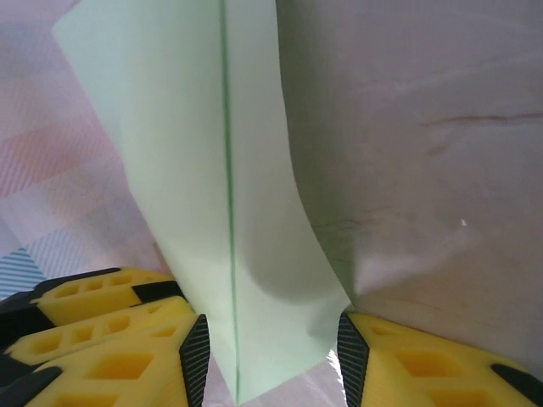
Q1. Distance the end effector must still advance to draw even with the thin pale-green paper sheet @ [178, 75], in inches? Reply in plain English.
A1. About 1.1 inches along the axis.

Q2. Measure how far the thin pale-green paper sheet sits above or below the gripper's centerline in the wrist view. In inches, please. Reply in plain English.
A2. Should be 2.5 inches up.

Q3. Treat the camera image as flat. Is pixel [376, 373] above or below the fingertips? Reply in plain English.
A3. In the camera image, pixel [376, 373] is below the fingertips.

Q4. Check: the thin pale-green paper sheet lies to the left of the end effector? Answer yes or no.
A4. Yes

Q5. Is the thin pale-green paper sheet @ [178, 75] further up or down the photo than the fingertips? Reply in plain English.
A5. In the photo, the thin pale-green paper sheet @ [178, 75] appears further up.

